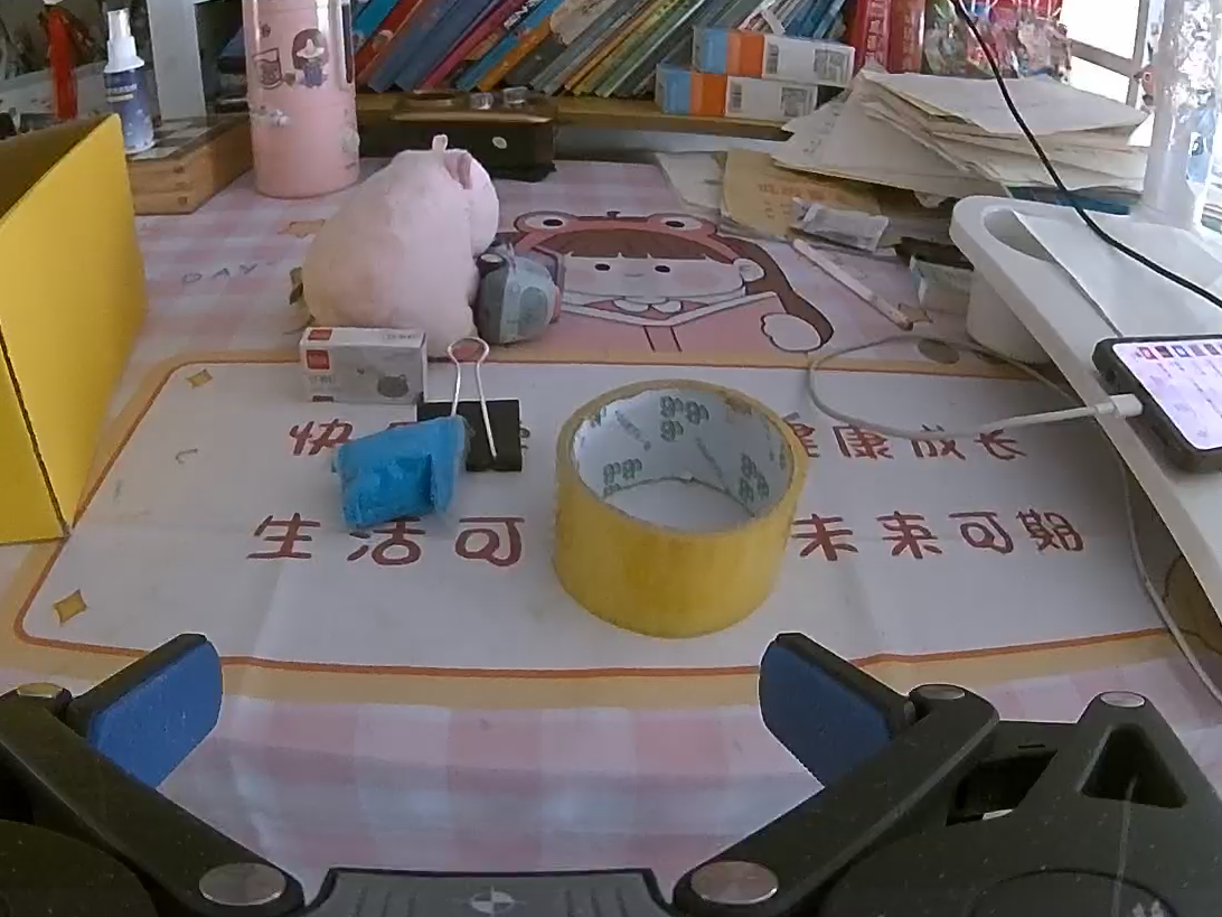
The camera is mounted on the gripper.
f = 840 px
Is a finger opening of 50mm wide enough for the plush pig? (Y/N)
N.
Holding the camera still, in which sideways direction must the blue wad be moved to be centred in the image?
Right.
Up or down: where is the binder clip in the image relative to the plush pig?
Down.
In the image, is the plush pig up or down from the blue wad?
Up.
